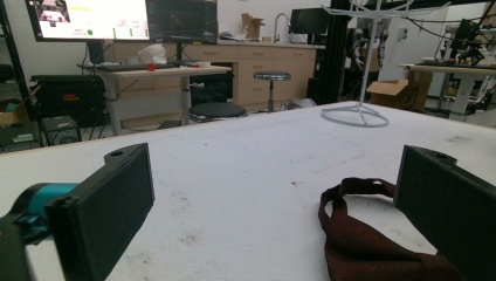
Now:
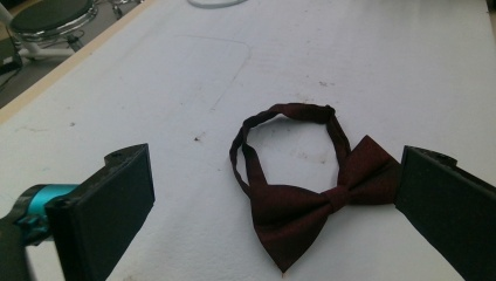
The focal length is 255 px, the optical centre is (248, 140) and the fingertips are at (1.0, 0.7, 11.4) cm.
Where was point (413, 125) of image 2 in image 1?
out of view
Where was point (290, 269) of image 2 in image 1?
out of view
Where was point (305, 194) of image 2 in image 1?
[392, 242]
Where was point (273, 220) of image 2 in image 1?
[349, 251]
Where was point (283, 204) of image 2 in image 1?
[364, 238]
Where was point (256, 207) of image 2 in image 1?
[334, 232]
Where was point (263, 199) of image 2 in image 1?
[343, 225]
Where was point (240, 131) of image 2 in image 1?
[337, 186]
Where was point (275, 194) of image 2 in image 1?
[356, 226]
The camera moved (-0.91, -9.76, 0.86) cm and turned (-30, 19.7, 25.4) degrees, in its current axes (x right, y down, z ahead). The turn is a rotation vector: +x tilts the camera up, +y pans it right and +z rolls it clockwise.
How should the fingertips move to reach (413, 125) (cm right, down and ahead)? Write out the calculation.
Same point in image 1: out of view, so can't triangulate
Depth ~ 22.8 cm
Right of the camera ~ 14.9 cm
Down from the camera ~ -1.3 cm
From the fingertips = (right, down, depth) - fingertips = (14.9, -1.3, 22.8) - (1.0, 0.7, 11.4) = (13.9, -2.0, 11.4) cm
Between the fingers? no
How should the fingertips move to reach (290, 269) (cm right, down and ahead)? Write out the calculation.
Same point in image 1: out of view, so can't triangulate
Depth ~ 17.0 cm
Right of the camera = (x - centre x) * depth / focal length = (290 - 248) * 17.0 / 255 = 2.8 cm
Down from the camera = (y - centre y) * depth / focal length = (269 - 140) * 17.0 / 255 = 8.6 cm
From the fingertips = (right, down, depth) - fingertips = (2.8, 8.6, 17.0) - (1.0, 0.7, 11.4) = (1.8, 7.9, 5.6) cm
Between the fingers? no
